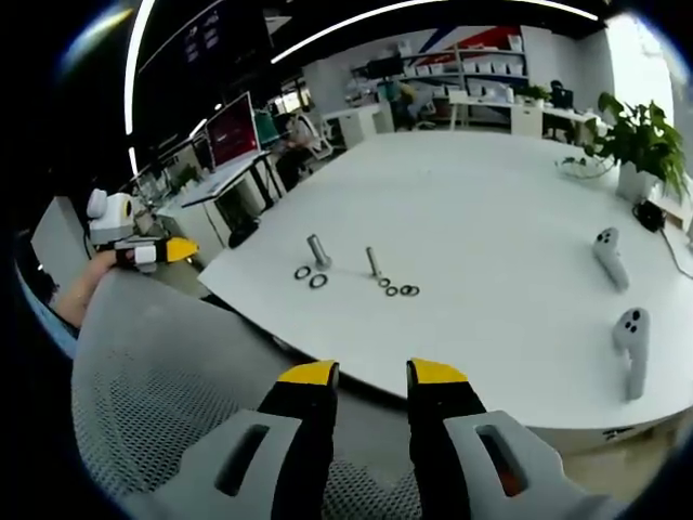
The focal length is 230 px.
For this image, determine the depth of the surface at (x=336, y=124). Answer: 337.5 centimetres
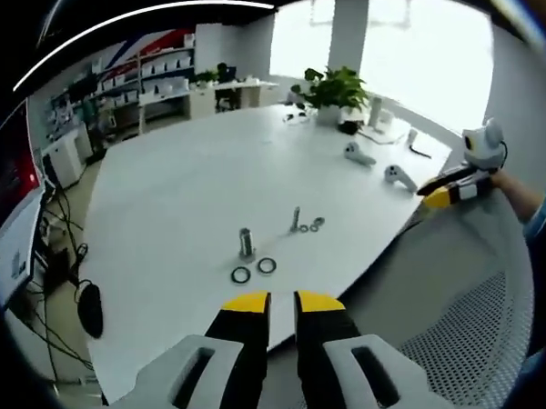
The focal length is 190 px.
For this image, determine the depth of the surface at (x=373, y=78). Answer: 198.1 centimetres
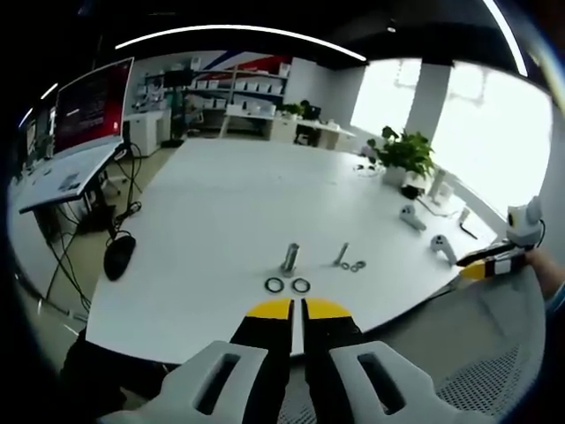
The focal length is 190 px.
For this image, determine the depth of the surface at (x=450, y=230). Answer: 70.2 centimetres
